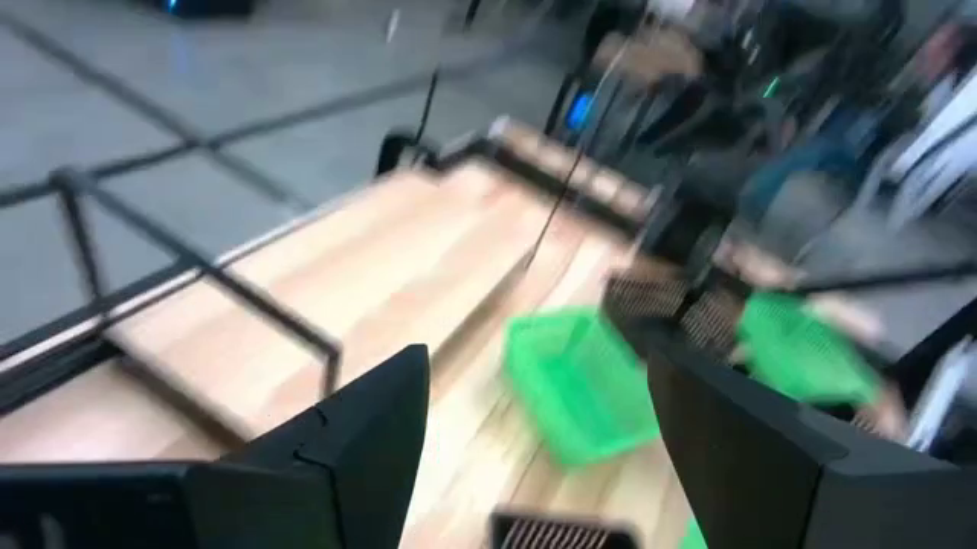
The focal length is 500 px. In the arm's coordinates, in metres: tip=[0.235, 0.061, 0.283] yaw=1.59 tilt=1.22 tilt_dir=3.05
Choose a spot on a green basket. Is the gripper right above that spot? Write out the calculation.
Green basket: at (577, 378)
Going straight down, the gripper lands: below the image
Error right in the image ~ 0.179 m
Error up in the image ~ 0.263 m
Image right, in the arm's axes = (cos(yaw), sin(yaw)) = (cos(1.59), sin(1.59)) = (-0.019, 1.000)
Image up, in the arm's axes = (-sin(yaw), cos(yaw)) = (-1.000, -0.019)
Move = error right * image right + error up * image up = 0.179 * (-0.019, 1.000) + 0.263 * (-1.000, -0.019) = (-0.266, 0.174) m
Target = tip + move = (0.235, 0.061) + (-0.266, 0.174) = (-0.031, 0.235) m
Distance to move = sqrt((-0.266)**2 + 0.174**2) = 0.318 m
Lined up (within 0.02 m)? 0.318 >= 0.02, so no
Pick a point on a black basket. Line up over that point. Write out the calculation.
Black basket: at (524, 528)
Going straight down, the gripper lands: below the image
Error right in the image ~ 0.091 m
Error up in the image ~ 0.075 m
Image right, in the arm's axes = (cos(yaw), sin(yaw)) = (cos(1.59), sin(1.59)) = (-0.019, 1.000)
Image up, in the arm's axes = (-sin(yaw), cos(yaw)) = (-1.000, -0.019)
Move = error right * image right + error up * image up = 0.091 * (-0.019, 1.000) + 0.075 * (-1.000, -0.019) = (-0.077, 0.090) m
Target = tip + move = (0.235, 0.061) + (-0.077, 0.090) = (0.158, 0.151) m
Distance to move = sqrt((-0.077)**2 + 0.090**2) = 0.118 m
Lined up before the move (within 0.02 m)? 0.118 >= 0.02, so no
